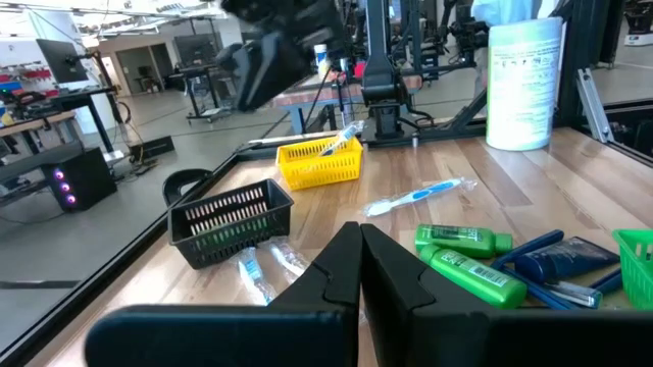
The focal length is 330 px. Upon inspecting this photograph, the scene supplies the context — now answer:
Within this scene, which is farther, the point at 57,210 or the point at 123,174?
the point at 123,174

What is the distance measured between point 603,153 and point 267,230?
21.66 inches

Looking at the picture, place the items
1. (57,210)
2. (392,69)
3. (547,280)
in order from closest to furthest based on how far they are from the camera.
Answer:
(547,280) < (392,69) < (57,210)

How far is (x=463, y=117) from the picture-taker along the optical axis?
0.699m

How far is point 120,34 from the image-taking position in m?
4.277

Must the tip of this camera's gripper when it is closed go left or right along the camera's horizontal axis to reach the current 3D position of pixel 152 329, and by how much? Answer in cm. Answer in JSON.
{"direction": "left", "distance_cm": 2.9}

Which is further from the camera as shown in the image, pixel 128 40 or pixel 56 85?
pixel 128 40

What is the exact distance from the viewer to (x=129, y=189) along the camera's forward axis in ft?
11.843

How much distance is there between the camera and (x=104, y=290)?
40.8 centimetres

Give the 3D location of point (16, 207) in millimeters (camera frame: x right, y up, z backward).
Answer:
(-3367, -222, -3533)

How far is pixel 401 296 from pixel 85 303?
0.453 meters

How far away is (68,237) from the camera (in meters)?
2.718

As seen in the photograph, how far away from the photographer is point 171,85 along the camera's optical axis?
490.9 cm

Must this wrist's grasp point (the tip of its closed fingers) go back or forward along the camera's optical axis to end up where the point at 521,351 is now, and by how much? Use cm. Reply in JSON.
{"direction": "back", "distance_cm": 7.4}

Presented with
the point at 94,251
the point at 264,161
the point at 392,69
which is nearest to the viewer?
the point at 392,69

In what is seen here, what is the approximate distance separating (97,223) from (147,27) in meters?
2.906

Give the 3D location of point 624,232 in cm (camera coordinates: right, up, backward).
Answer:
(24.0, -3.7, -26.5)

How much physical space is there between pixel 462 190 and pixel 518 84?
8.81 inches

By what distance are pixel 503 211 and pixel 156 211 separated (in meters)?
3.069

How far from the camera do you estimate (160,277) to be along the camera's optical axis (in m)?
0.413

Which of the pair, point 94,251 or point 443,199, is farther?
point 94,251

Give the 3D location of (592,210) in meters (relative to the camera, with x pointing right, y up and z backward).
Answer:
(0.319, -0.029, -0.396)

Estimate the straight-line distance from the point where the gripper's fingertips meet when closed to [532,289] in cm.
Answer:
24.9

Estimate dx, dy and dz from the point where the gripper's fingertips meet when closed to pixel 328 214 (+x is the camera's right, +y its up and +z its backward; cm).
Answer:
(-1.1, -2.2, -38.8)

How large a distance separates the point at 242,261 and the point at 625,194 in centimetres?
49.0

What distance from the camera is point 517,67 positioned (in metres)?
0.548

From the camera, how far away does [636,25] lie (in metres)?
4.059
